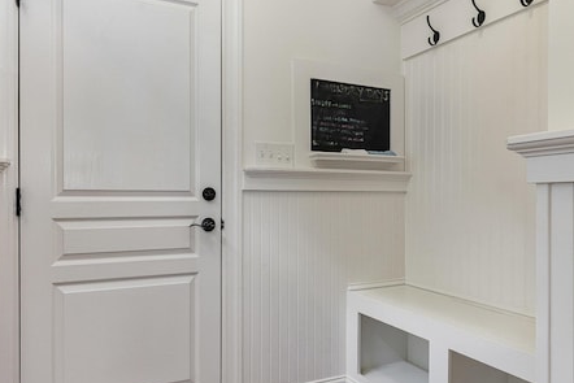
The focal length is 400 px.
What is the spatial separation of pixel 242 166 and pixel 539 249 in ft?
3.94

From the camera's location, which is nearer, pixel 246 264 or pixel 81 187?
pixel 81 187

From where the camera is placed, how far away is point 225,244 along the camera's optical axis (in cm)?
186

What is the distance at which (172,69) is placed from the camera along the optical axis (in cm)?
176

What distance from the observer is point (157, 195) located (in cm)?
173

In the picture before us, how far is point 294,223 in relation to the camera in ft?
6.61

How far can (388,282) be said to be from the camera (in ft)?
7.52

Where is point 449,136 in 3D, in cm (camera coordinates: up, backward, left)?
(28, -212, -83)

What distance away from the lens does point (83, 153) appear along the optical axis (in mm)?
1587

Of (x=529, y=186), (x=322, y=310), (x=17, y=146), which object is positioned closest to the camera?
(x=17, y=146)

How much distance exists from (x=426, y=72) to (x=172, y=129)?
1.42 metres

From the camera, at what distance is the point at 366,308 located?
80.6 inches

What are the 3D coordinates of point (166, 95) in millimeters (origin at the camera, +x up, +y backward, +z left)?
(431, -1746, 543)

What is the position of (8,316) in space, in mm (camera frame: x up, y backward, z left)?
(-478, -1427, 1069)

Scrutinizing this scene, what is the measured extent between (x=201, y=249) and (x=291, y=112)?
820 mm

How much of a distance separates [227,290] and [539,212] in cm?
127

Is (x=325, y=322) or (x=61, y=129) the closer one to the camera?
(x=61, y=129)

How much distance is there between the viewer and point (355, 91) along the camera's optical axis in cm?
220

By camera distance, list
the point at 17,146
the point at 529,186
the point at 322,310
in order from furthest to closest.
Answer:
the point at 322,310 > the point at 529,186 > the point at 17,146

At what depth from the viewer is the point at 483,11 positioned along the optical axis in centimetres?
193

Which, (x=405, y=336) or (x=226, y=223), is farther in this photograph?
(x=405, y=336)

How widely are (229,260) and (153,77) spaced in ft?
2.96

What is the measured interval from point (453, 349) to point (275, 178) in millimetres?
1053
